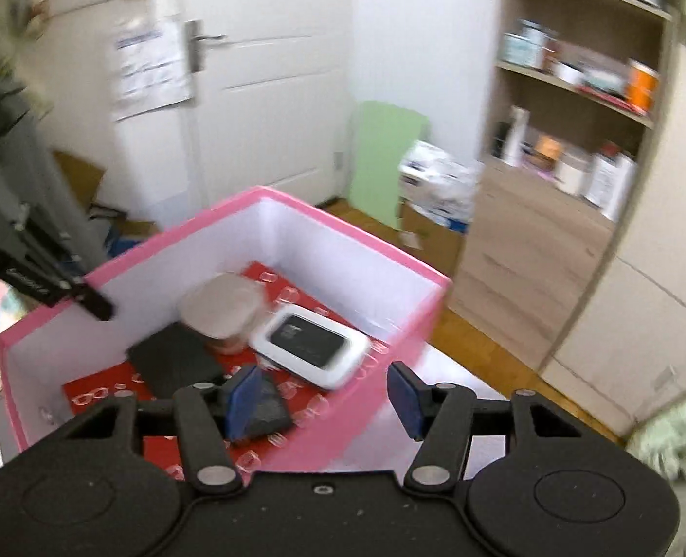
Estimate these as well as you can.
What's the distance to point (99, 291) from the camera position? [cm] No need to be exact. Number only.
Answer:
25
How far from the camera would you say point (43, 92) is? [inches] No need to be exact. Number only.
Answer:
24
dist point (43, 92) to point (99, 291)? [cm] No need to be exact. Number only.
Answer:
86
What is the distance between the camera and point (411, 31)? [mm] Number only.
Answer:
1271
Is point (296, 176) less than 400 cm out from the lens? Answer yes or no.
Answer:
yes
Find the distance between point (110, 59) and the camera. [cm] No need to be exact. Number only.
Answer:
86
